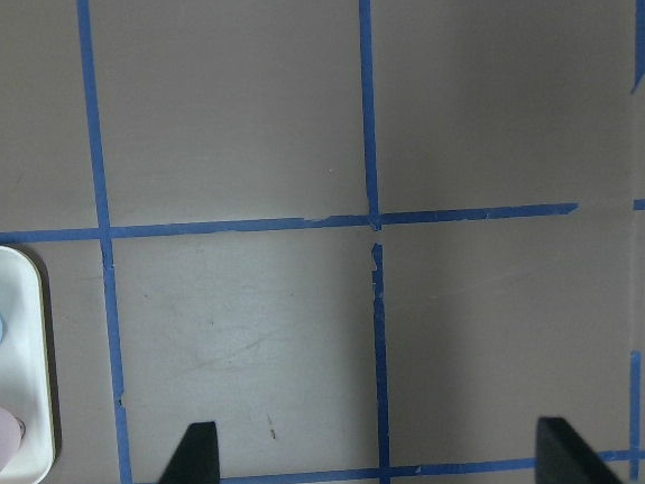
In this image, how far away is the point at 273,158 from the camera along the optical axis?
461 mm

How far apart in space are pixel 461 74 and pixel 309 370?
299mm

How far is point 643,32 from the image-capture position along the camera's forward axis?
1.489ft

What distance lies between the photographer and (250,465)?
1.606 ft

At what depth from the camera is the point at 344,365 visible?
0.481 m

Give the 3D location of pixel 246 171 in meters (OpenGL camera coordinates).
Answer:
(-0.067, 0.063, -0.462)

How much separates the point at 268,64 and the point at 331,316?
0.753 feet

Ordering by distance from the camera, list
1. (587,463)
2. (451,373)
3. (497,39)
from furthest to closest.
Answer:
(451,373), (497,39), (587,463)

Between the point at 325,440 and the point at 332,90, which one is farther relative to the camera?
the point at 325,440

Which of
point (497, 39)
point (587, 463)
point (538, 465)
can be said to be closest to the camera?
point (587, 463)

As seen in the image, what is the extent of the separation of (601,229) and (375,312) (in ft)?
0.725

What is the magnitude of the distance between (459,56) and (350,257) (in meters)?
0.201

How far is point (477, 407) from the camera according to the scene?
48.7 cm

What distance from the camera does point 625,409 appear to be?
0.489m

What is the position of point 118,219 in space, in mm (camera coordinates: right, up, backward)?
(-181, 20, -465)

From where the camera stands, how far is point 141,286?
0.471 m

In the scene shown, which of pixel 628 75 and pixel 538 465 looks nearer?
pixel 538 465

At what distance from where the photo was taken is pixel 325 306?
1.559 ft

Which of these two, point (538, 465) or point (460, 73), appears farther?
point (460, 73)

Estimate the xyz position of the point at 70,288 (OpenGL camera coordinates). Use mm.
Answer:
(-226, -41, -470)

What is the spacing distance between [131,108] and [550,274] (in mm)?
403

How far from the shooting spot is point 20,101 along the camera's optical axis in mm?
454

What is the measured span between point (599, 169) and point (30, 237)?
1.681ft
